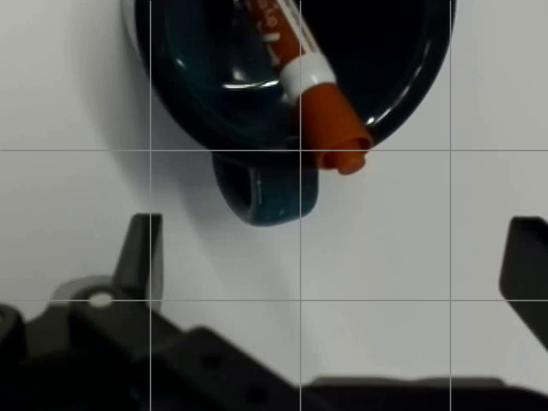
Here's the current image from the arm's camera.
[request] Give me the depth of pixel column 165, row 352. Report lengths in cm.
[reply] 9.3 centimeters.
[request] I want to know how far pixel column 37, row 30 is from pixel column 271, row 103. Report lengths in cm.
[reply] 10.2 centimeters.
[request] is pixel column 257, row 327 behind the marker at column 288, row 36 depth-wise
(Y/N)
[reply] Y.
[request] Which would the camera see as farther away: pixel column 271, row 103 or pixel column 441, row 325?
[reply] Pixel column 441, row 325.
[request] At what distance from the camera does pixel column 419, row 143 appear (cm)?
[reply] 32.5 centimeters.
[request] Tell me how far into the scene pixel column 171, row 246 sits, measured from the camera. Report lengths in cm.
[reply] 30.3 centimeters.
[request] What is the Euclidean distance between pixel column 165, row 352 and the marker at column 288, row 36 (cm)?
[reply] 13.8 centimeters.
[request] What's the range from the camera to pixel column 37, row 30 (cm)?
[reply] 25.1 centimeters.
